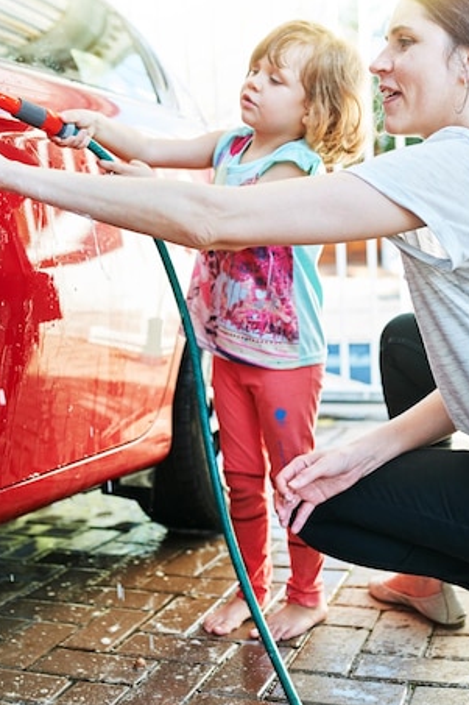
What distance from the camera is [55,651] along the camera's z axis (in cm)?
240

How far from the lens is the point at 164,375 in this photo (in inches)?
109

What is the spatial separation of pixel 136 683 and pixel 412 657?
0.61m

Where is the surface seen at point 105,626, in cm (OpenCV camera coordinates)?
(-31, 66, 256)

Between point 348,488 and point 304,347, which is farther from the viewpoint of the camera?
point 304,347

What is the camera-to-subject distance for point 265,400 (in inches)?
96.9

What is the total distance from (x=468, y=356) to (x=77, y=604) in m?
1.46

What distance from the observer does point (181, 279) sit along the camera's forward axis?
9.16 feet

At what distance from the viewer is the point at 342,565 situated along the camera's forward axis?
3085 mm

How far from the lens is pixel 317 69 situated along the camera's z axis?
2.44 m

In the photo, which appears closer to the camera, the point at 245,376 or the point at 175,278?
the point at 175,278

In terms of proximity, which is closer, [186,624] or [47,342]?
[47,342]

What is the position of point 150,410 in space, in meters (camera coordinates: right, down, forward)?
(-0.22, 0.15, 2.70)

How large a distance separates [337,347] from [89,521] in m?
2.82

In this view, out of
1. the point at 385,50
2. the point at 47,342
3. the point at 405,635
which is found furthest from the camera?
the point at 405,635

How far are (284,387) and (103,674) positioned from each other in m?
0.74

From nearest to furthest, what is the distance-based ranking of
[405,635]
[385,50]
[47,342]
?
[385,50]
[47,342]
[405,635]

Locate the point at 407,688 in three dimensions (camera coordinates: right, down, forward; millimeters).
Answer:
(353, 685, 2193)

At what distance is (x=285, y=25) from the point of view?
252 centimetres

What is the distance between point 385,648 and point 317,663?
0.18m

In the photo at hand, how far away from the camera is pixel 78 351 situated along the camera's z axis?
225 cm

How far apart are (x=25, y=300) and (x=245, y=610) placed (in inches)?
39.2

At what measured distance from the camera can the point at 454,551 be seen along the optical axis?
5.63 ft
